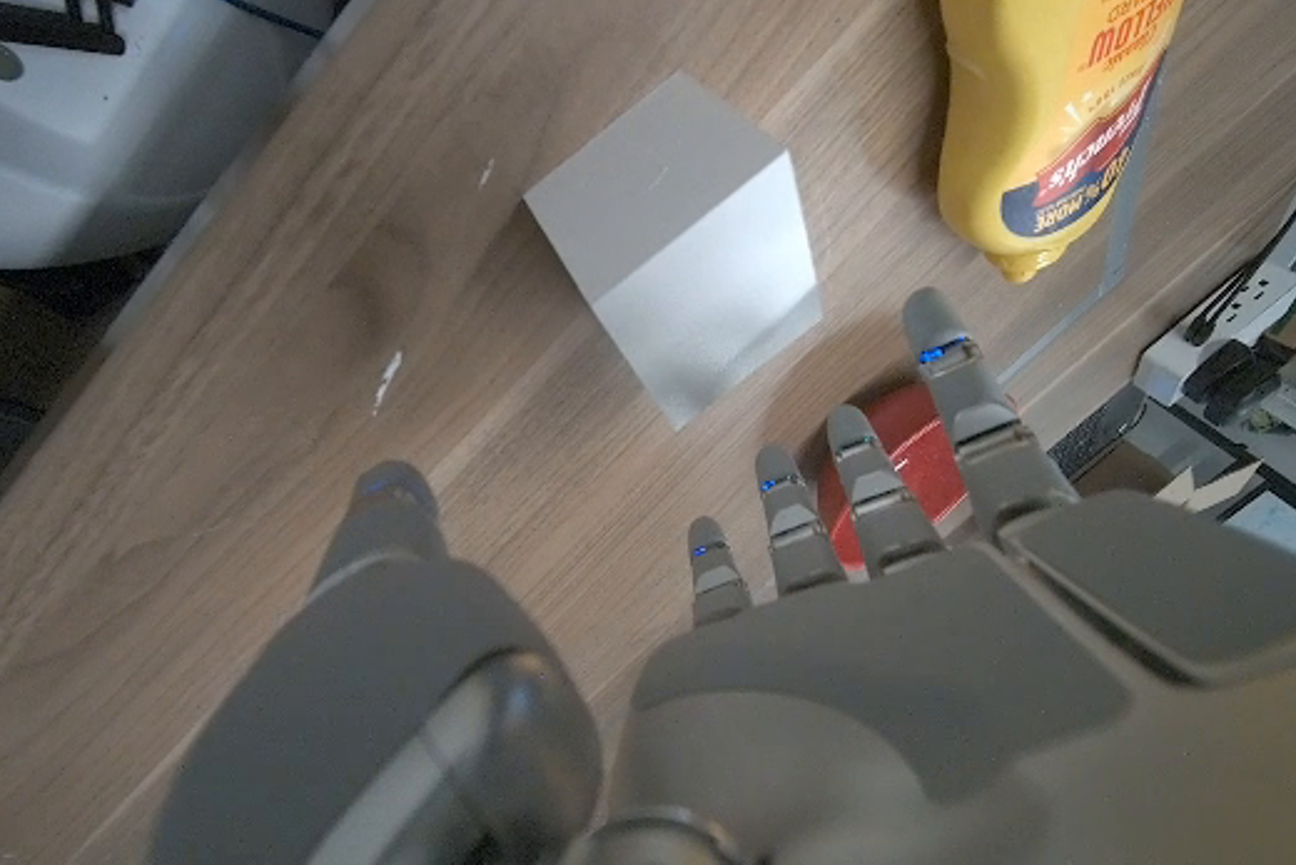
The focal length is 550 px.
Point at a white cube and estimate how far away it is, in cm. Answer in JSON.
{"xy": [669, 213], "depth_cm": 15.5}
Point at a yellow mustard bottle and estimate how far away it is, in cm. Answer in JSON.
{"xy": [1060, 31], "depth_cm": 18.6}
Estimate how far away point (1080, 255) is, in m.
0.399
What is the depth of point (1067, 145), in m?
0.221
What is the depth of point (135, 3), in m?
0.516
